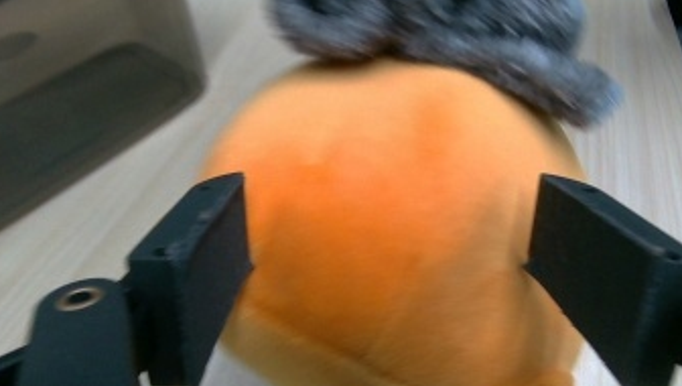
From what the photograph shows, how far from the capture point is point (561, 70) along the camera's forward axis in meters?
0.120

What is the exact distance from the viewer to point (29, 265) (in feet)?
0.731

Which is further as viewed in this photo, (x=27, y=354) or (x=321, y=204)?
(x=321, y=204)

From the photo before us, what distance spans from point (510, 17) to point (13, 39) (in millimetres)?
208

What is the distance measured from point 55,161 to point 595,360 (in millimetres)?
274

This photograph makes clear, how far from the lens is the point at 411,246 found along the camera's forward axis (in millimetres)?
106

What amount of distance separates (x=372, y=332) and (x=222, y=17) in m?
0.338

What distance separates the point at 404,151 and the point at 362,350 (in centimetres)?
5.0

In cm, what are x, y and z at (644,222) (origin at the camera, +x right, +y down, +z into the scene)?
(5.2, 0.5, 7.4)

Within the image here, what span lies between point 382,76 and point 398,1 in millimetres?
22

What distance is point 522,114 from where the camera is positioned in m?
0.116

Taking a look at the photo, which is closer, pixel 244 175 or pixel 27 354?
pixel 27 354

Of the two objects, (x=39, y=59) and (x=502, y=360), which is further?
(x=39, y=59)

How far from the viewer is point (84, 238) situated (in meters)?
0.230

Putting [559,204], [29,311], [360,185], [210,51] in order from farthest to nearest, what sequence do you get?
[210,51] > [29,311] > [360,185] > [559,204]

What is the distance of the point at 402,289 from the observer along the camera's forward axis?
0.104 metres

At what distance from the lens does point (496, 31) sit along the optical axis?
12.6 centimetres

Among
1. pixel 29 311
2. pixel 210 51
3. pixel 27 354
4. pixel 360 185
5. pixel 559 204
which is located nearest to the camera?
pixel 27 354

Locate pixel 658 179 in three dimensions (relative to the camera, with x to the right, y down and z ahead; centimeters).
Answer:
(15.7, -0.7, 21.3)

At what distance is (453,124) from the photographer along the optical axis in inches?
4.66

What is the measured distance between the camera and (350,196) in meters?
0.111

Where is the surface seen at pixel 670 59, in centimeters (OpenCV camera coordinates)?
(21.1, -8.5, 27.0)
